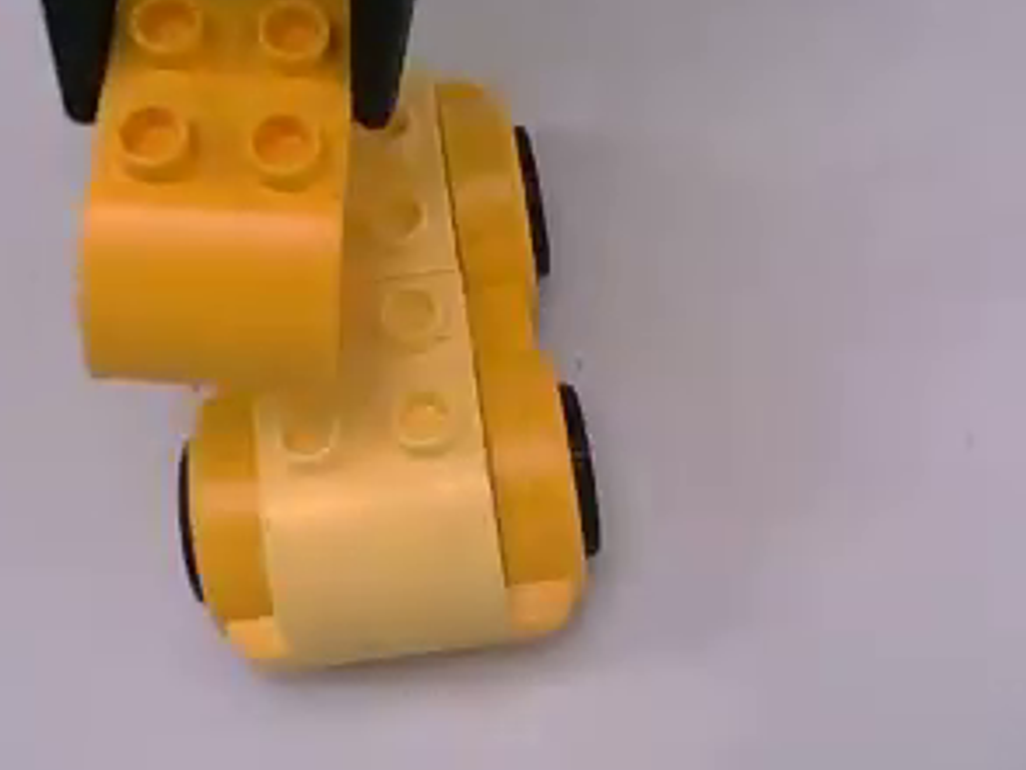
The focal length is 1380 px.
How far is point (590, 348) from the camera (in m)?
0.234
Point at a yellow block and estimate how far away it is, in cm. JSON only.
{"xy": [218, 166], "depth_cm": 16.7}
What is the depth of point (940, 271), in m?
0.232
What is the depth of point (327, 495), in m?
0.191
